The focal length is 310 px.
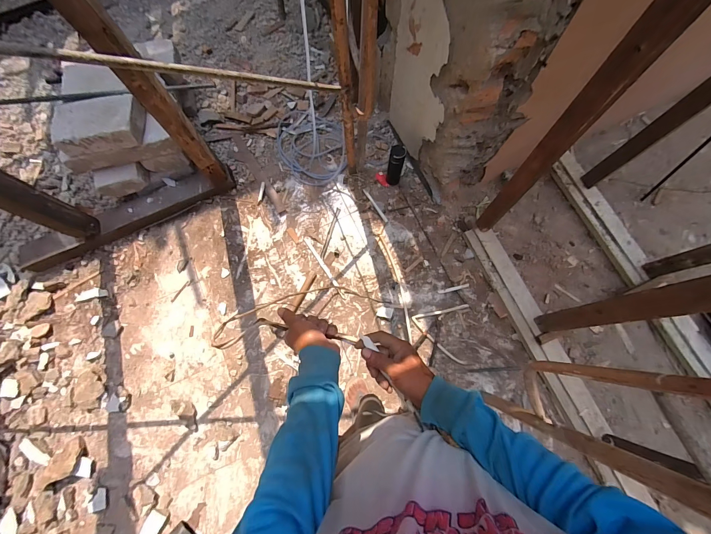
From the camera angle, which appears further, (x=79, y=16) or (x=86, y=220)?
(x=86, y=220)

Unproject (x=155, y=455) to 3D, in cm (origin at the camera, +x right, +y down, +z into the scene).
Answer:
(-81.4, 76.7, 127.2)

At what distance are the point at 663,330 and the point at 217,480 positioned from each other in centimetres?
195.8

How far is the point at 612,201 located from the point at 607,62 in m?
1.079

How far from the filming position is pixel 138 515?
1.206 meters

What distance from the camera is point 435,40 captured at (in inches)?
37.13

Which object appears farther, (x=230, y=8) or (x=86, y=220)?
(x=230, y=8)

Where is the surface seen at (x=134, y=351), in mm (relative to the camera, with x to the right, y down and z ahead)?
(-973, 374, 1375)

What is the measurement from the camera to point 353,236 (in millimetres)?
1472

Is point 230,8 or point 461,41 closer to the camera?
point 461,41

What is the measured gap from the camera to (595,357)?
4.434ft

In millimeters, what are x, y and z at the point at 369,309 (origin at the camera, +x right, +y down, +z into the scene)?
(63, 191, 1387)

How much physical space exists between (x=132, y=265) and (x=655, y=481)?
1.849 metres

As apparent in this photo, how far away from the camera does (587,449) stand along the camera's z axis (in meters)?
0.654

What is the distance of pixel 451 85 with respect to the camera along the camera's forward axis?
38.88 inches

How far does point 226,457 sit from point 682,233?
220.1cm

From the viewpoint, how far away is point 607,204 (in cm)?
138.7

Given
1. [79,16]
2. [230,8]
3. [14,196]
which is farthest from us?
[230,8]

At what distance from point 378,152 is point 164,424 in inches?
61.25

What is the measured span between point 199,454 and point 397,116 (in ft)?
5.481

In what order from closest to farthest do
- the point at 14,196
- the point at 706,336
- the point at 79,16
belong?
the point at 79,16 < the point at 14,196 < the point at 706,336

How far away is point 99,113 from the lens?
49.89 inches

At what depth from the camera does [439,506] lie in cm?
29.3
